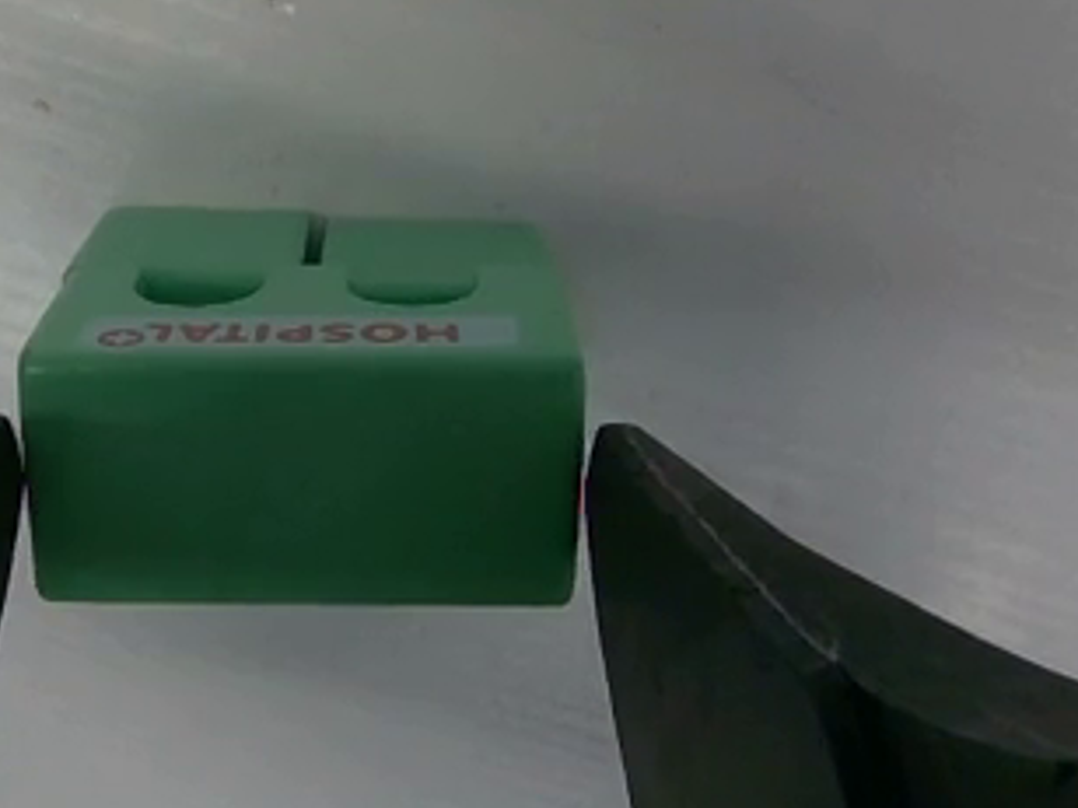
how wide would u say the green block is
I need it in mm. 58
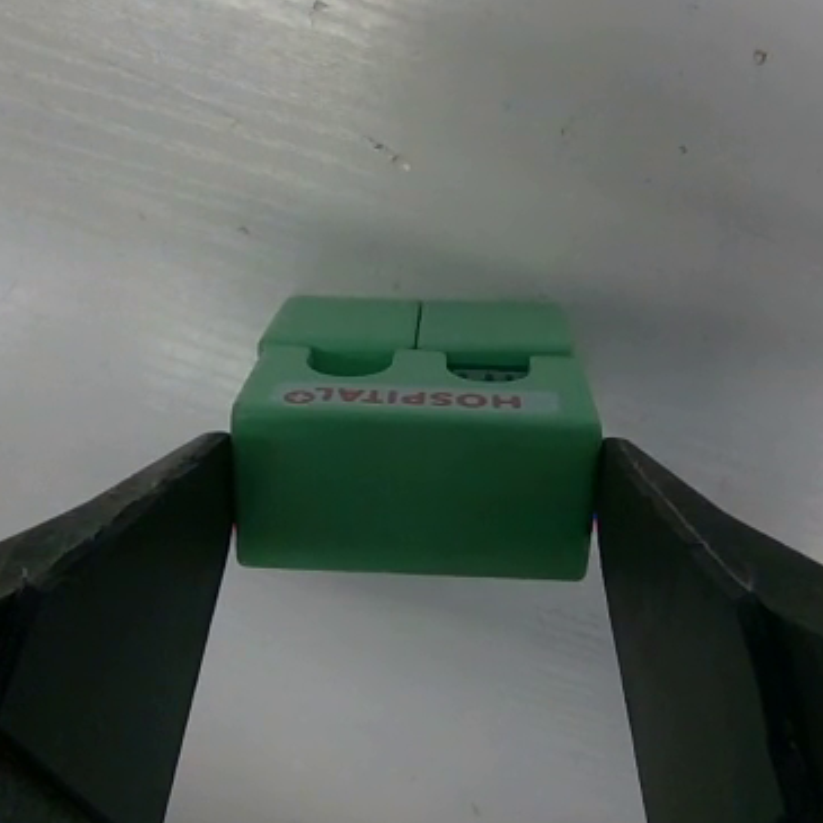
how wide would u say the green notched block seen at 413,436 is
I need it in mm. 57
